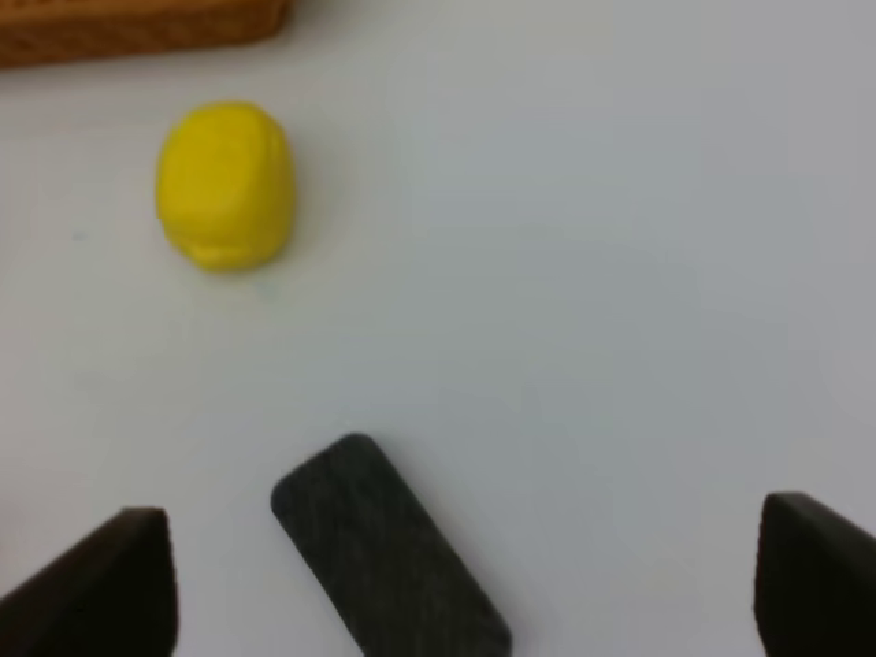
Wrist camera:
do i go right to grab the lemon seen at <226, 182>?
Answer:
No
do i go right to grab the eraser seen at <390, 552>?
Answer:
No
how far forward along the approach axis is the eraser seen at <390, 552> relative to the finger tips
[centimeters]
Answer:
16.5 centimeters along the approach axis.
